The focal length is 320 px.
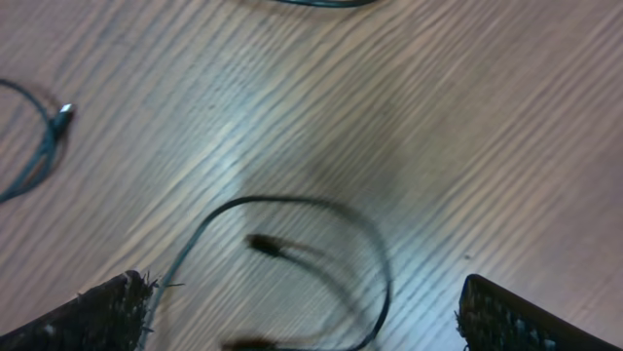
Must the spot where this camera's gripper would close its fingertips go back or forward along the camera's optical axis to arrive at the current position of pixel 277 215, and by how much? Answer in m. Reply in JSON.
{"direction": "forward", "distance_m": 0.153}

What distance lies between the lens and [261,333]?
0.257 m

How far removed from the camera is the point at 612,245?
26.3 centimetres

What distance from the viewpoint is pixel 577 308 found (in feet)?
0.878

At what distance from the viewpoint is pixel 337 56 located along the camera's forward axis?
0.237 metres

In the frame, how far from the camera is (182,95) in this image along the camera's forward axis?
0.235m

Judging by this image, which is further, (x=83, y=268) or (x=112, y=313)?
(x=83, y=268)

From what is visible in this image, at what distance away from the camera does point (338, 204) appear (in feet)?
0.816

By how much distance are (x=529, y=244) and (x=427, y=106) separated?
0.143 m

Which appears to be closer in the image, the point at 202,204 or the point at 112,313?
the point at 112,313

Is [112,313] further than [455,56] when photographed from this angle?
No

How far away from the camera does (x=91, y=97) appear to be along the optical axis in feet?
0.761

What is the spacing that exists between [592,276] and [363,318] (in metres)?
0.198

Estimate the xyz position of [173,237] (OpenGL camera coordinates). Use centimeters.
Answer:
(-10.5, -4.9, -24.5)

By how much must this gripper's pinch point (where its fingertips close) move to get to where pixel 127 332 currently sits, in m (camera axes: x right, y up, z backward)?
(-0.049, -0.008, 0.010)

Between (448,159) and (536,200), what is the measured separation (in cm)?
8.3

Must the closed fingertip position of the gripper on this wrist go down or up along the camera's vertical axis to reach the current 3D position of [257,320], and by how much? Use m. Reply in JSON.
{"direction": "down", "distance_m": 0.084}

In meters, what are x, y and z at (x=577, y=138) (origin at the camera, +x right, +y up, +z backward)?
(0.217, 0.028, -0.252)

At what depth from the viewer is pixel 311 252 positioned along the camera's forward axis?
0.826 feet

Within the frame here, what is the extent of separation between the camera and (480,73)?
244 millimetres

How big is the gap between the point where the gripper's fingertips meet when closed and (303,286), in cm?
16.9

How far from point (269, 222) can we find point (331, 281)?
0.070 metres

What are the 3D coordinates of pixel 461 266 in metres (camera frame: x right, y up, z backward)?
(0.126, -0.076, -0.259)

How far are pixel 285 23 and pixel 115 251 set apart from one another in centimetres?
21.7
